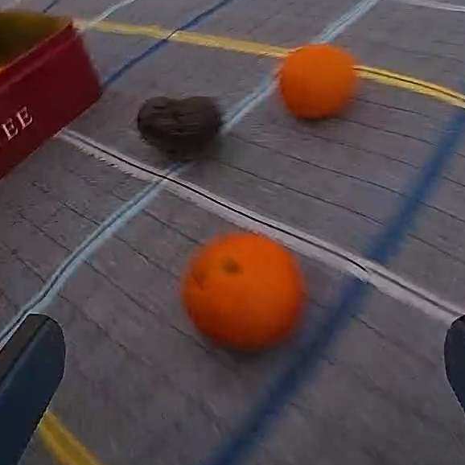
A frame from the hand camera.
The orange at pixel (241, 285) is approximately 37 millimeters in width.
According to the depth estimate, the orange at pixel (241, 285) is 141 millimeters from the camera.
